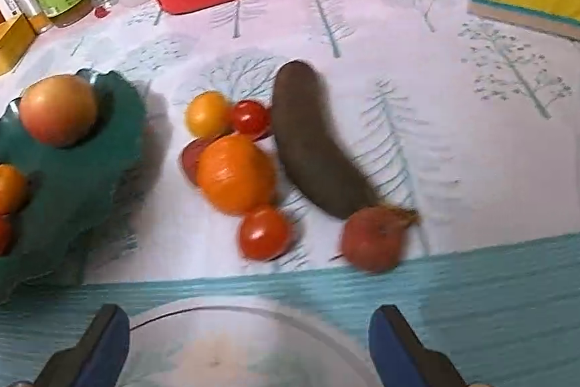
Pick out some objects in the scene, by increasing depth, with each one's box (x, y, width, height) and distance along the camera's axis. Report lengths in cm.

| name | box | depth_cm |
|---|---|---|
| red tomato | [238, 207, 55, 54] | 20.7 |
| orange fruit | [196, 134, 80, 82] | 21.3 |
| dark brown eggplant | [271, 61, 109, 158] | 22.0 |
| red tomato | [231, 100, 39, 40] | 26.4 |
| orange fruit | [185, 91, 46, 47] | 27.1 |
| red apple | [19, 74, 79, 73] | 29.0 |

